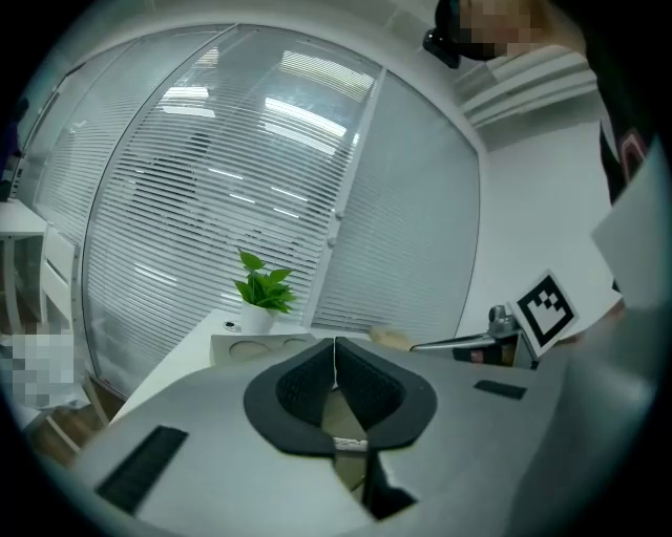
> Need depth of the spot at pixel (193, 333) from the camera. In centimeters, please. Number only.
27
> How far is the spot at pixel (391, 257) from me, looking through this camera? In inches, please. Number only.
27
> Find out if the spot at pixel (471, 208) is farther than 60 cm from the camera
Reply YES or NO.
YES
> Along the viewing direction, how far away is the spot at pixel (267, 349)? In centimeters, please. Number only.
26
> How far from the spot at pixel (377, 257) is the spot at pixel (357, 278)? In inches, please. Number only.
5
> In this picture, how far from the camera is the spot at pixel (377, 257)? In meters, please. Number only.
0.65
